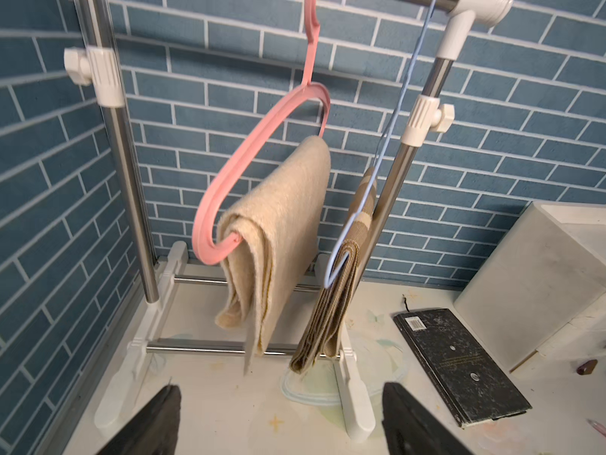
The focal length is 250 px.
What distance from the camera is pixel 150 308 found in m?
0.45

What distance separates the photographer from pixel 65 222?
1.201 feet

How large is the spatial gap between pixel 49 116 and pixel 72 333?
0.32 metres

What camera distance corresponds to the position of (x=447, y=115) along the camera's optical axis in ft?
1.06

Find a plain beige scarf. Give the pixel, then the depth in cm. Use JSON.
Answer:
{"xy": [279, 220], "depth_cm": 25.9}

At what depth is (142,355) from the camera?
38.8cm

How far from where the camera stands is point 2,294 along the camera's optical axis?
0.28 meters

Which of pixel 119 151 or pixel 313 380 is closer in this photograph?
pixel 119 151

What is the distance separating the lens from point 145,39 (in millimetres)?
426

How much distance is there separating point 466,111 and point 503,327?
419 millimetres

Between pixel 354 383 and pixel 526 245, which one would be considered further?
pixel 526 245

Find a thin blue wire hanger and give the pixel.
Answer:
(386, 134)

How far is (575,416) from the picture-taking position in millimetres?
507

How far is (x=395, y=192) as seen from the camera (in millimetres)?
378

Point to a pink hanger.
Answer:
(239, 158)

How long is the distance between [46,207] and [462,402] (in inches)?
28.44

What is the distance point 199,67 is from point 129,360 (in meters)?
0.48

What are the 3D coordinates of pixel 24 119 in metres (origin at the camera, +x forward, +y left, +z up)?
(0.297, 0.348, 0.127)

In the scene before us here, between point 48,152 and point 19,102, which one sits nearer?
point 19,102

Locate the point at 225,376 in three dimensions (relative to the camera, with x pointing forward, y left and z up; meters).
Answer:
(0.416, 0.134, -0.240)
